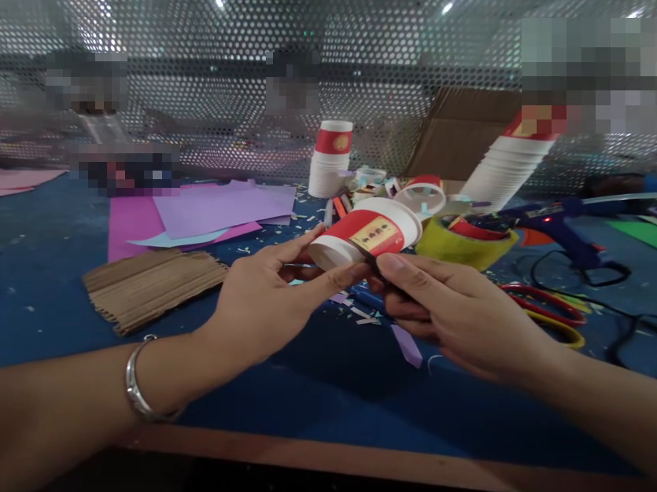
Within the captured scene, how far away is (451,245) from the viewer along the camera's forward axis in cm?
32.8

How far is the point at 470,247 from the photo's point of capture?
31.7cm

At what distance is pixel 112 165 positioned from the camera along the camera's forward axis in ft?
1.410

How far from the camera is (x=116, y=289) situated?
0.235m

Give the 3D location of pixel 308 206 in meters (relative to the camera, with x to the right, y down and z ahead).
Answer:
(-0.040, -0.099, 0.473)

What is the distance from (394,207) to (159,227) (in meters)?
0.344

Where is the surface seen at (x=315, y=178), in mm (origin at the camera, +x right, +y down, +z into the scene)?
(-28, -175, 495)

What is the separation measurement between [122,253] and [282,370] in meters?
0.286

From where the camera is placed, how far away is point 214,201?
452 mm

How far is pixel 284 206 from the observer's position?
46.3cm

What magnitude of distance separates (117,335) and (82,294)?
0.090 meters

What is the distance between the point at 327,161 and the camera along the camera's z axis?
0.463 m

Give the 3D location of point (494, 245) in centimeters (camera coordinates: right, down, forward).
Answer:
(18.8, -0.1, 32.0)

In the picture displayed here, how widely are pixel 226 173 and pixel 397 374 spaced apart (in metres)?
0.624

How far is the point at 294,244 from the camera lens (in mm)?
197

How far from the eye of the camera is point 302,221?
421 mm
